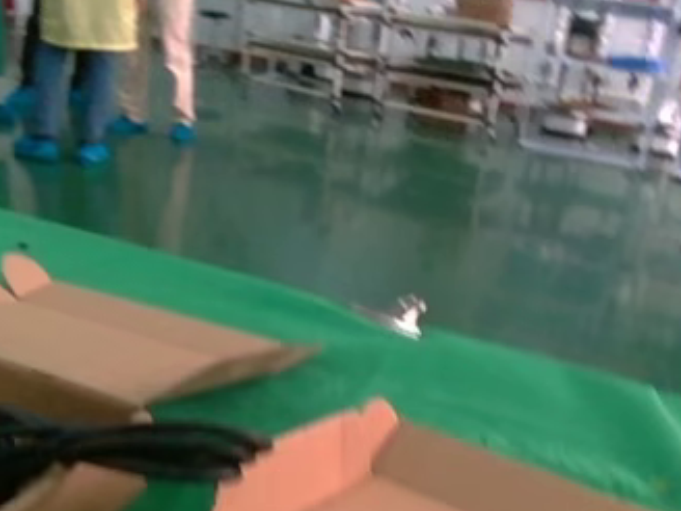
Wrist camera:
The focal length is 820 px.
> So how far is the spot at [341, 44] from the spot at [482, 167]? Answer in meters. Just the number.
1.421
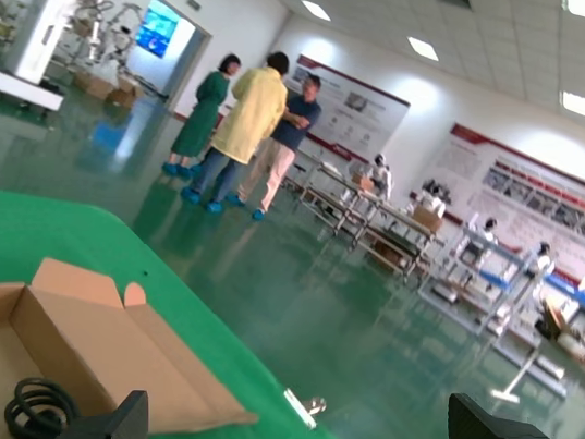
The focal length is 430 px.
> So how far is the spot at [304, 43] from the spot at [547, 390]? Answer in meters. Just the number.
5.361
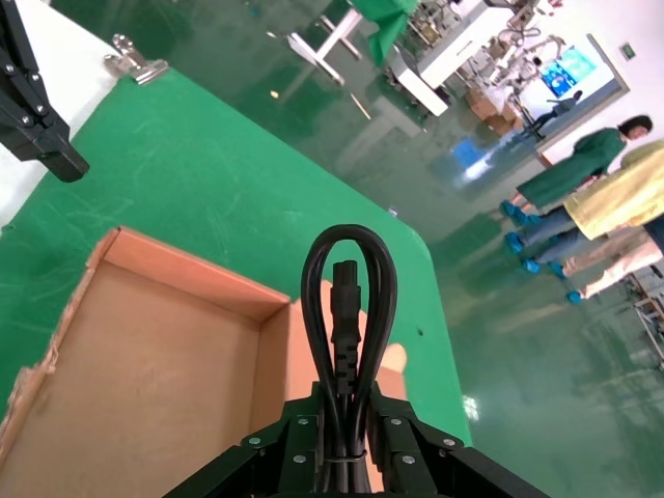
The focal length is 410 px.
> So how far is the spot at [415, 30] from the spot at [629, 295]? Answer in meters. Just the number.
4.071
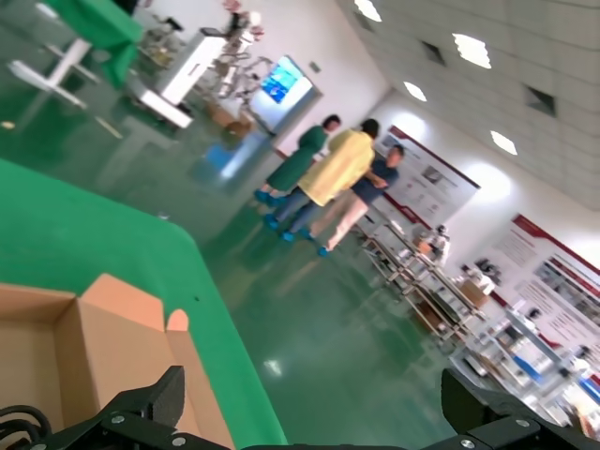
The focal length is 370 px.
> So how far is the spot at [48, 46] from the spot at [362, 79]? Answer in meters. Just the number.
4.507
